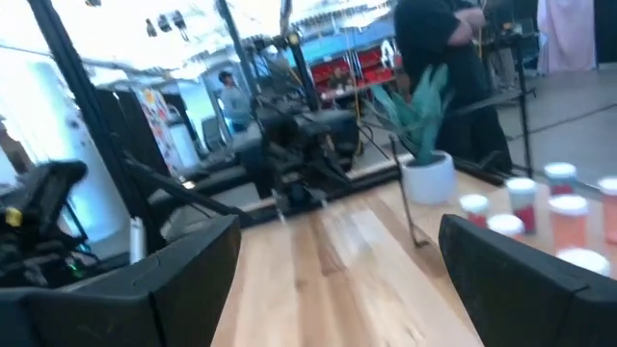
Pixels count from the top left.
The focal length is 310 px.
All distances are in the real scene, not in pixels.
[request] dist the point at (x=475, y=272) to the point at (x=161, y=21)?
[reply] 433 cm
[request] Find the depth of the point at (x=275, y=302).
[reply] 47 cm
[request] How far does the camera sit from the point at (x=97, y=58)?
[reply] 345 cm
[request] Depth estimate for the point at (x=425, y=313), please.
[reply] 36 cm
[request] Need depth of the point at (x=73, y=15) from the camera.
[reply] 326 cm
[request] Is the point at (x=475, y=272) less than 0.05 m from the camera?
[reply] no
